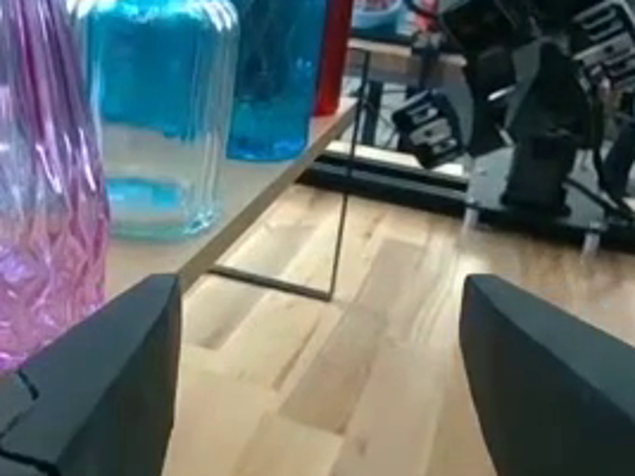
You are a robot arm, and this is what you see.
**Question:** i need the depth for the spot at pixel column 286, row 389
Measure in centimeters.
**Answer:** 44.6 centimeters

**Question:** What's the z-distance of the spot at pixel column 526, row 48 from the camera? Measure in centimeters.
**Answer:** 52.5 centimeters

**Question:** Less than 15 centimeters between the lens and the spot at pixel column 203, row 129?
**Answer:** no

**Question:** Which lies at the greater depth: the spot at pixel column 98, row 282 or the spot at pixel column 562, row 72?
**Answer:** the spot at pixel column 562, row 72

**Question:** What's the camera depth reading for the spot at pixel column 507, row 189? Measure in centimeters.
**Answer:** 75.4 centimeters

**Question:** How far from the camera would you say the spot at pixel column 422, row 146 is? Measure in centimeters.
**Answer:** 60.6 centimeters

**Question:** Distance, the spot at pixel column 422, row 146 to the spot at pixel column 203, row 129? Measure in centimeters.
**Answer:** 37.0 centimeters

